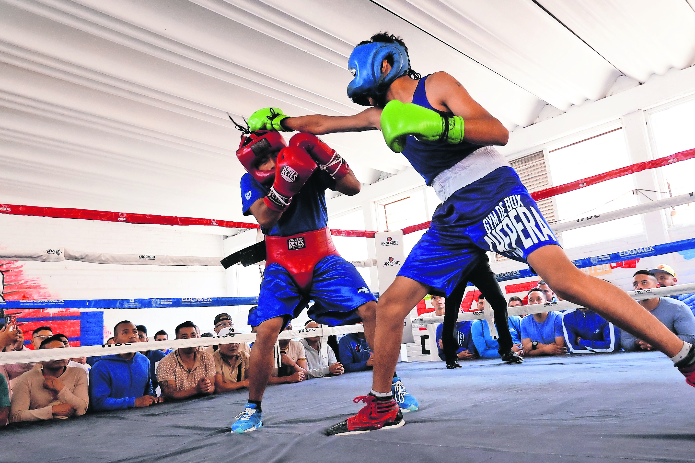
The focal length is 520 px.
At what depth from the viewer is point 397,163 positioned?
7.23m

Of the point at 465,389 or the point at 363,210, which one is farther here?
the point at 363,210

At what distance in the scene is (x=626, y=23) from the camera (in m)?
4.45

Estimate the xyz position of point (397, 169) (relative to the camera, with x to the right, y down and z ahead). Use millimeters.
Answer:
(723, -894, 7409)

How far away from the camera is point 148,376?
303cm

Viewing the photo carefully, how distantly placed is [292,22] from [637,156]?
3709 mm

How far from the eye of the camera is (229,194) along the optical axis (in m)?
8.39

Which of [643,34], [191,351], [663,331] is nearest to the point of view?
[663,331]

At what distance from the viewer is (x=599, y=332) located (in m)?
3.60

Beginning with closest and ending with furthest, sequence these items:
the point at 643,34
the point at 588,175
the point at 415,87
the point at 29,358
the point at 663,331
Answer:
the point at 663,331, the point at 415,87, the point at 29,358, the point at 643,34, the point at 588,175

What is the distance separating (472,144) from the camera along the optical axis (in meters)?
1.39

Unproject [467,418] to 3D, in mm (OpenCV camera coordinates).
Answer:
(332, 514, 1434)

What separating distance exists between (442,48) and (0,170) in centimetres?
585

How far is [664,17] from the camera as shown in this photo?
446cm

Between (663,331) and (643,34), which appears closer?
(663,331)

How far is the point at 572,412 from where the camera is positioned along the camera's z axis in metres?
1.34

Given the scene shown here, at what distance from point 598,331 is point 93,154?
592cm

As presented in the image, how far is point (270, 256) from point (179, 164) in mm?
5460

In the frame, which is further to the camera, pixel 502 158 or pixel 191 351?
pixel 191 351

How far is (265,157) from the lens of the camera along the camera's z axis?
1976mm

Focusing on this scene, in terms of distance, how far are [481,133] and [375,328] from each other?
75 centimetres

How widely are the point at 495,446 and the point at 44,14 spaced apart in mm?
4349

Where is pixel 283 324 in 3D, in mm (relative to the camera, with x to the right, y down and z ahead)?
(-227, 335, 1912)
